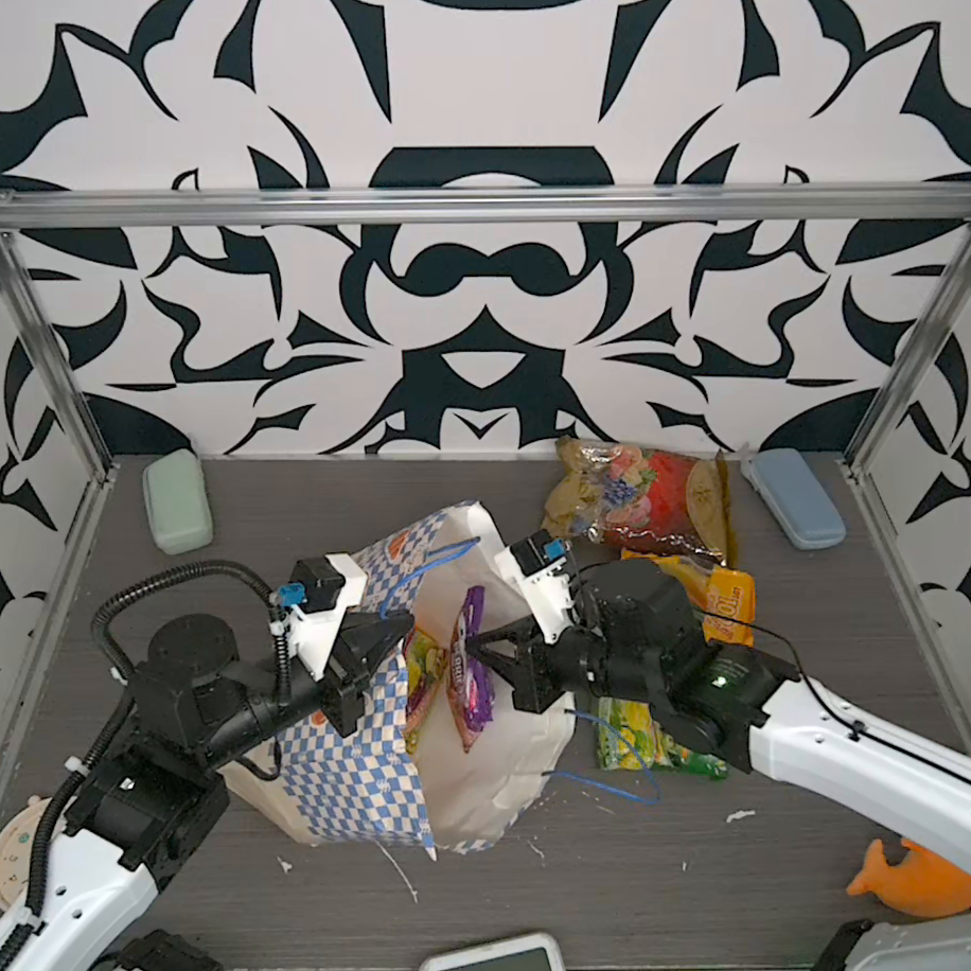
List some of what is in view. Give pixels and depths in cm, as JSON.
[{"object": "gold fruit gummy bag", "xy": [599, 492], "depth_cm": 114.2}]
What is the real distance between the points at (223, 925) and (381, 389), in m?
0.734
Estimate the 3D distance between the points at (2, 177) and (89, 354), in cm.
25.6
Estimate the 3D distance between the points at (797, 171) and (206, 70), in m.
0.679
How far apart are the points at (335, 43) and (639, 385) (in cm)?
60.0
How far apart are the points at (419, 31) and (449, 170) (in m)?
0.158
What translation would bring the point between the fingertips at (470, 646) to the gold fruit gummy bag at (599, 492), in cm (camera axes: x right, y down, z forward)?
19.5, -16.9, 37.7
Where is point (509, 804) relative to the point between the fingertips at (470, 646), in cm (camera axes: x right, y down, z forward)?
3.7, 14.7, -1.1
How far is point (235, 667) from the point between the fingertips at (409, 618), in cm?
19.4
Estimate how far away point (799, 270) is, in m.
1.036
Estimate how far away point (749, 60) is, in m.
0.851
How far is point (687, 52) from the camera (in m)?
0.840
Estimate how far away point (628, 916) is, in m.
0.821
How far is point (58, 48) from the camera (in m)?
0.834
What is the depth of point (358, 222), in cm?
99.3
